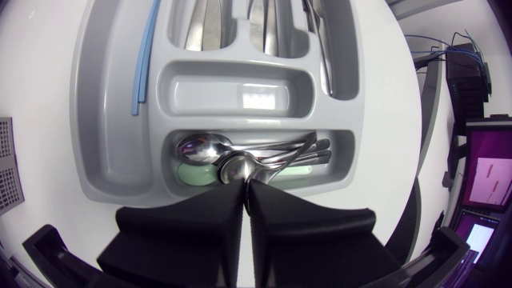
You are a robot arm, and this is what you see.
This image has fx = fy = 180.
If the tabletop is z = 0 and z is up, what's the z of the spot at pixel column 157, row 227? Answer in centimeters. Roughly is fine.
~13 cm
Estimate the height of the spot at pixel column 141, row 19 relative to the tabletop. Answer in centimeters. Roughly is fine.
~0 cm
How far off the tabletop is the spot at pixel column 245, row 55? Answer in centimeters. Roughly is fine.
~5 cm
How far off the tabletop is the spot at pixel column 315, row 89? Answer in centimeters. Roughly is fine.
~4 cm
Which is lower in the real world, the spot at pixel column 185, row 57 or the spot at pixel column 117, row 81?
the spot at pixel column 117, row 81
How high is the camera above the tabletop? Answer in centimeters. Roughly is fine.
~17 cm
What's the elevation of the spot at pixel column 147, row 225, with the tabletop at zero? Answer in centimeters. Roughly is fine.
~13 cm
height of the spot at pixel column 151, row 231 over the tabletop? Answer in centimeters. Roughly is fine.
~13 cm
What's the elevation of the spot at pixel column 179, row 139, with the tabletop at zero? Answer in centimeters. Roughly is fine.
~3 cm
